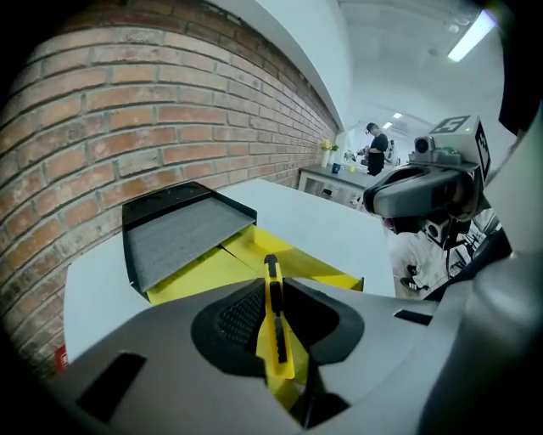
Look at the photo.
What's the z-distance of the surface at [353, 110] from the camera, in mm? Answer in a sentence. The camera is separated from the surface at [353, 110] by 1824mm.
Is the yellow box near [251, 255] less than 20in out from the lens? Yep.
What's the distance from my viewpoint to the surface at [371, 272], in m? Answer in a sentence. Measured from the camera, the surface at [371, 272] is 0.215m away.
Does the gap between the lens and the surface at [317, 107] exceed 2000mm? Nope.
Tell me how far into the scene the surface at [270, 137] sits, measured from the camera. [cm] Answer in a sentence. The z-distance from the camera to the surface at [270, 137] is 61.8cm.
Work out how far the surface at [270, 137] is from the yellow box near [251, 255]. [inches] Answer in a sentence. The actual distance between the surface at [270, 137] and the yellow box near [251, 255] is close to 24.9in.
